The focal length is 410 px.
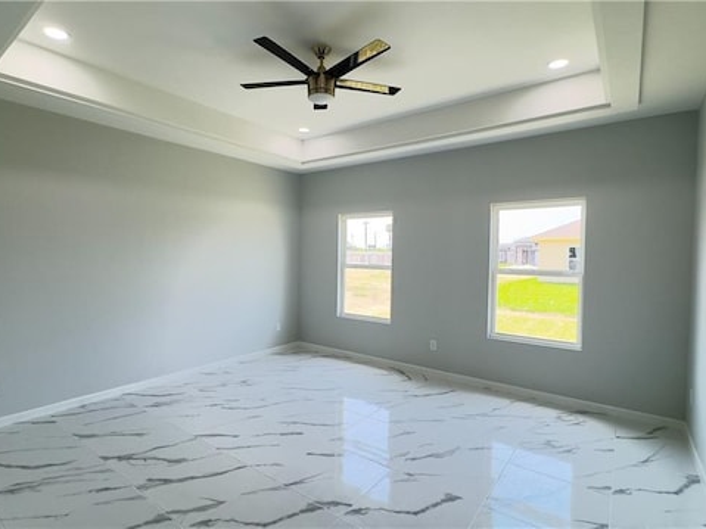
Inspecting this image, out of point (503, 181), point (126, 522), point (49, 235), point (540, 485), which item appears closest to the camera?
point (126, 522)

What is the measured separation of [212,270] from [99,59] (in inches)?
97.2

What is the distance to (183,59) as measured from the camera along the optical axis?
300 centimetres

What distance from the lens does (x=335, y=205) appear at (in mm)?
5674

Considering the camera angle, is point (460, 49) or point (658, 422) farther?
point (658, 422)

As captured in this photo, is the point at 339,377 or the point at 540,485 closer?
the point at 540,485

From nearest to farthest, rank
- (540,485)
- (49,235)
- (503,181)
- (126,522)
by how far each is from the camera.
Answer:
(126,522) → (540,485) → (49,235) → (503,181)

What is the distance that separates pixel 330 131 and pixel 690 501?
4431mm

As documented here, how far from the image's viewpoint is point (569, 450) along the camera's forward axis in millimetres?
3051

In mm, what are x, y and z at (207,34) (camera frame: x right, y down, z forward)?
(-971, -1525, 2659)

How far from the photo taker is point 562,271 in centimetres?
407

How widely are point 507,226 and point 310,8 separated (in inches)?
117

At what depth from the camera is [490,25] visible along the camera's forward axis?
8.50 ft

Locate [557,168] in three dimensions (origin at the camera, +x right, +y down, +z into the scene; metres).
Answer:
(1.97, -0.92, 4.03)

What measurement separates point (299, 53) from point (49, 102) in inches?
81.7

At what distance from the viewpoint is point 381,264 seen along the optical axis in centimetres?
543

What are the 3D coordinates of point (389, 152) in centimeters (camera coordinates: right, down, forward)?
(42, -129, 472)

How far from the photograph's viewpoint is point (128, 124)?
372 cm

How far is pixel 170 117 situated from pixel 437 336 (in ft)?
11.9

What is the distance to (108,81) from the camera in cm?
326

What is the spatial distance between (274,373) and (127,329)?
65.5 inches

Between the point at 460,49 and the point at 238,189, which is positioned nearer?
the point at 460,49

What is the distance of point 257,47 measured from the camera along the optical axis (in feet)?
9.30
